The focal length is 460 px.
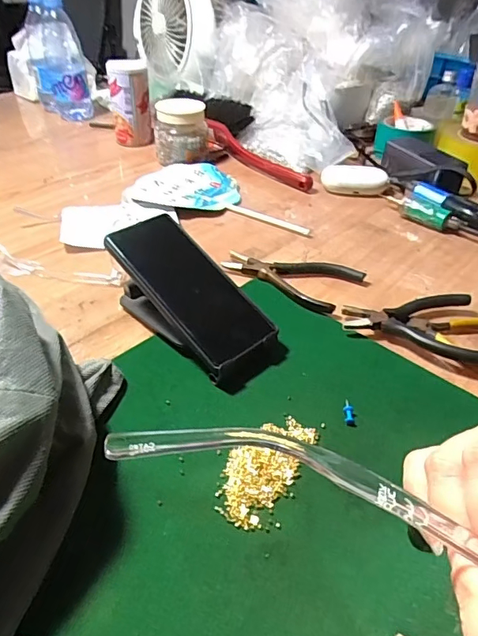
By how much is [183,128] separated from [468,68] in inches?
19.32

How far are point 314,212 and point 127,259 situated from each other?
0.31 m

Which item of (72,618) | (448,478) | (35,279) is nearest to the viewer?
(448,478)

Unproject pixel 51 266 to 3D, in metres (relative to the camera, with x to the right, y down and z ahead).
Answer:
(-0.205, -0.056, 0.505)

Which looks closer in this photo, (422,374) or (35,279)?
(422,374)

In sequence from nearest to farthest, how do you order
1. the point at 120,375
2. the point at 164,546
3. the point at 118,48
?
1. the point at 164,546
2. the point at 120,375
3. the point at 118,48

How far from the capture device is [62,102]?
2.919 ft

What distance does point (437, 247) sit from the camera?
56.7 centimetres

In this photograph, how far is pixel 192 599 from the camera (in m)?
0.25

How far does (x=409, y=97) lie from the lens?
834mm

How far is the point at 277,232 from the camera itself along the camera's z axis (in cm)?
57.7

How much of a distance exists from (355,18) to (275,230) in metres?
0.52

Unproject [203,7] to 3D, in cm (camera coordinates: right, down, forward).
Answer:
(-6.7, -58.0, 89.0)

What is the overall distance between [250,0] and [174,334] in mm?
811

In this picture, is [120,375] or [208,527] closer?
[208,527]

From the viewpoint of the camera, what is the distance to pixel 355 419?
352 millimetres

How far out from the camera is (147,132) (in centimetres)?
79.2

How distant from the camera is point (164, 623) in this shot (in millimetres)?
242

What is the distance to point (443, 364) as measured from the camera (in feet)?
1.33

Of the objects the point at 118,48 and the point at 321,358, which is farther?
the point at 118,48

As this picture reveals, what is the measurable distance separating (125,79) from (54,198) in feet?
0.78

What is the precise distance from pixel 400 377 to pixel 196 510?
0.20 m

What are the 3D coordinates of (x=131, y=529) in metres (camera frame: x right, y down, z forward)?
(-0.067, 0.133, 0.283)
